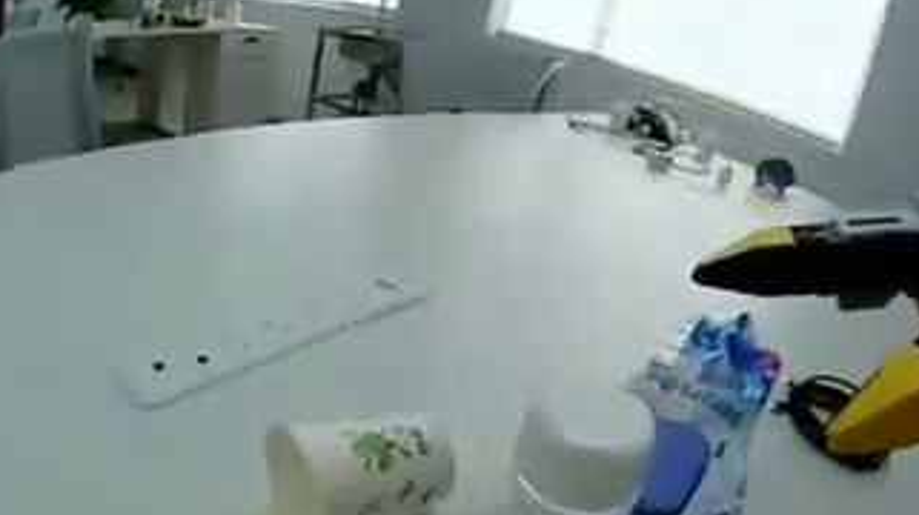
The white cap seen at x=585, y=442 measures 3.1 centimeters across.
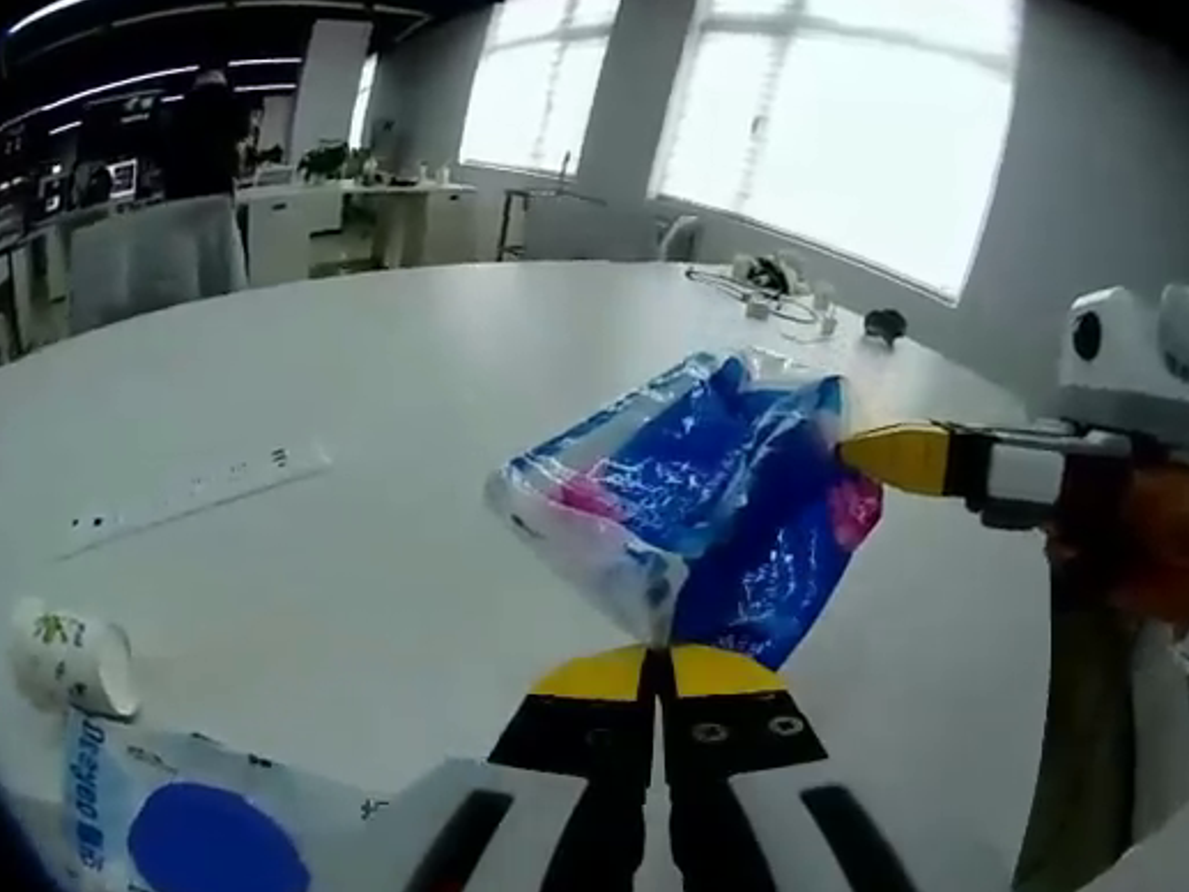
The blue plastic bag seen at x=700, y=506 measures 10.1 centimeters across.
